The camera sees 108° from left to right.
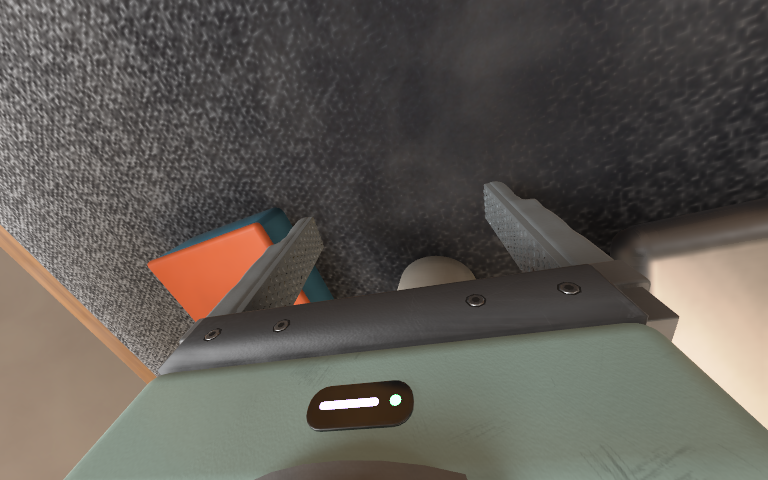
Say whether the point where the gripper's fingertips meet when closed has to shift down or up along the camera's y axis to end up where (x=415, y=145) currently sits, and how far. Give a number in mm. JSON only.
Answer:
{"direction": "up", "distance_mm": 50}

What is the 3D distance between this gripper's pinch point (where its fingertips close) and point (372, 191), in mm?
41

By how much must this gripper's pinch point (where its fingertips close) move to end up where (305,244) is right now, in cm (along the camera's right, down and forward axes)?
(-5.6, 1.8, -1.8)

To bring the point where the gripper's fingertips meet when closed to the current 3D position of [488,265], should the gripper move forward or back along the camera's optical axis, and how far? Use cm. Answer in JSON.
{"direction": "forward", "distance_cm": 3.9}

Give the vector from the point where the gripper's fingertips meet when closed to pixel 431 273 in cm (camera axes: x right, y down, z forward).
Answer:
(2.6, 4.0, 2.3)

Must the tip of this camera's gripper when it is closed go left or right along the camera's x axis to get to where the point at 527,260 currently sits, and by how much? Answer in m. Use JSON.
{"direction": "right", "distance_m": 0.050}

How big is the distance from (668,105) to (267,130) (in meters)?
0.249

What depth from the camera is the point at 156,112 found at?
221mm

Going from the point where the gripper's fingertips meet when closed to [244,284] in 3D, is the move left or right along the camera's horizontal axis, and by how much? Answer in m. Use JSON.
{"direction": "left", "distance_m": 0.070}

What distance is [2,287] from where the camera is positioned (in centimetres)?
105.4

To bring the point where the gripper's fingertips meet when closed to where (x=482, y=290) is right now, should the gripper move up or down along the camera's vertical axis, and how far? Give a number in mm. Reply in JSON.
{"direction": "down", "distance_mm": 27}

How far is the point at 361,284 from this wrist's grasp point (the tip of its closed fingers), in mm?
100

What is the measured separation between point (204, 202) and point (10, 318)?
151.5 cm

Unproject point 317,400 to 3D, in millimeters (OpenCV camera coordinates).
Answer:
(-12, 29, 51)

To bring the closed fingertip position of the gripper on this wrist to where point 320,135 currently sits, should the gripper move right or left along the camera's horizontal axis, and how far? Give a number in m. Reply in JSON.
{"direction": "left", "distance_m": 0.055}

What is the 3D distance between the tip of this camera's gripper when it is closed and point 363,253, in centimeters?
7.0

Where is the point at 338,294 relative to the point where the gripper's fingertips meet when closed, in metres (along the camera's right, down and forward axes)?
(-0.054, 0.068, 0.088)

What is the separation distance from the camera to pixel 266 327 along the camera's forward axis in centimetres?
7.5

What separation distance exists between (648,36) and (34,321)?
1.844m

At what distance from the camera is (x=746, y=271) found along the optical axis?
0.123 m
